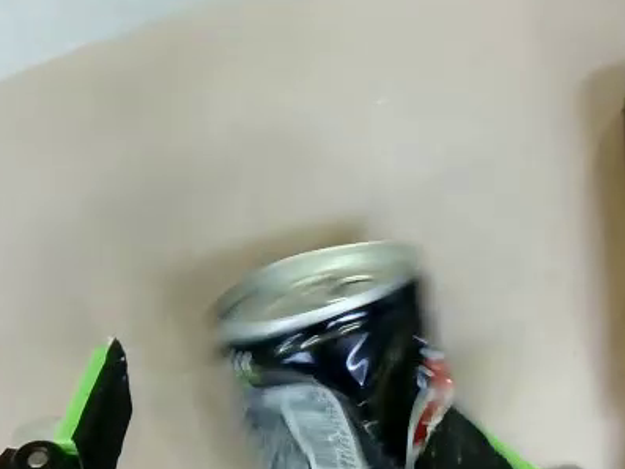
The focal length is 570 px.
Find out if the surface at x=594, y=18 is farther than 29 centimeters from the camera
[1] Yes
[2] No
2
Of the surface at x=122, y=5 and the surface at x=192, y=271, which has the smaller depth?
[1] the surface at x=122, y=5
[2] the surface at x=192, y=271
2
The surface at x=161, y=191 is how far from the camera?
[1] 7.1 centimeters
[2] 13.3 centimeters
2
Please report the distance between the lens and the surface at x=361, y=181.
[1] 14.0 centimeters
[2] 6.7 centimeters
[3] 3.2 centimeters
1
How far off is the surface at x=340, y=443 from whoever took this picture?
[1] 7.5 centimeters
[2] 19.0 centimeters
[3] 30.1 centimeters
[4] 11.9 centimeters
4
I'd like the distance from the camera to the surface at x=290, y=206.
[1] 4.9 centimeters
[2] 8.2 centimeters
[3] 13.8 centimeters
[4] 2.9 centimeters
3
